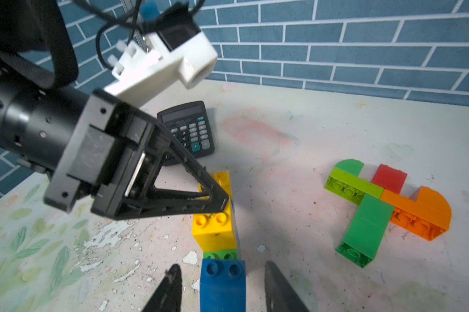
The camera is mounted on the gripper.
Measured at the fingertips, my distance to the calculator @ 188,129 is 0.36 m.
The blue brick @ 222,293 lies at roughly 0.13 m from the camera.
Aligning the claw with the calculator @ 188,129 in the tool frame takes 0.07 m to the left and 0.04 m down.
